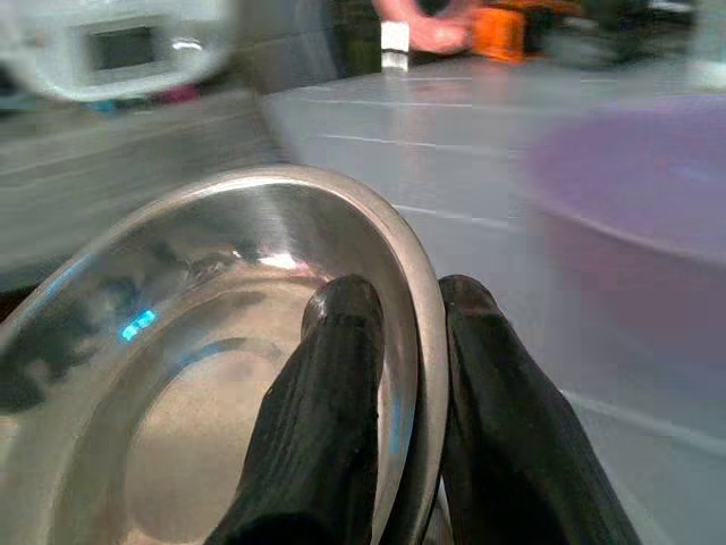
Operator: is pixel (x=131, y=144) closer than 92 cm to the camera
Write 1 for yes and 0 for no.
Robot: 1
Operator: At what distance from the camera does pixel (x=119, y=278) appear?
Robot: Approx. 15.8 cm
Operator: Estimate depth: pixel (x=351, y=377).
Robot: Approx. 6.5 cm
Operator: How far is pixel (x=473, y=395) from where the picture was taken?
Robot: Approx. 6.5 cm
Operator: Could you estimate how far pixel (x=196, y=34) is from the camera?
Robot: Approx. 61.9 cm
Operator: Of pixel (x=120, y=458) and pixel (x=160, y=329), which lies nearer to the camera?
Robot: Pixel (x=120, y=458)
